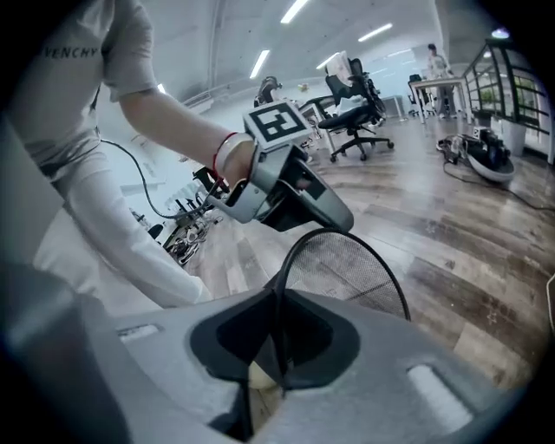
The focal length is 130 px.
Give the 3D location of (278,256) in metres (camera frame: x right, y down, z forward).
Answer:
(0.000, 0.160, 0.622)

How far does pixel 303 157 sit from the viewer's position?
0.458 feet

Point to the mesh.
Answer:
(347, 265)

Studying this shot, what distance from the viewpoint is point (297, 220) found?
189 mm

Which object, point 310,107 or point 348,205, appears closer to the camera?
point 348,205

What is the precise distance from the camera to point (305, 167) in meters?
0.141

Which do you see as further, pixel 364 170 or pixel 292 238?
pixel 364 170

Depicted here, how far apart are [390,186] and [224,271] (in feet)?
3.598

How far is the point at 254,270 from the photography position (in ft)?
2.035

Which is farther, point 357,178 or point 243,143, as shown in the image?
point 357,178

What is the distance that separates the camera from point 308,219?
0.593 ft

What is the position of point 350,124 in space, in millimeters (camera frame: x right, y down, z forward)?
(698, -960, 995)

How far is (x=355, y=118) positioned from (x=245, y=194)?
1.375 meters

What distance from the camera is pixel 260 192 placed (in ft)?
0.494

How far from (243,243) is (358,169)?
1091mm

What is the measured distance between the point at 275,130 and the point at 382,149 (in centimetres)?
157.3

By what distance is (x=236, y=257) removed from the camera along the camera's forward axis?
80.3 cm

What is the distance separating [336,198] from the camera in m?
0.142
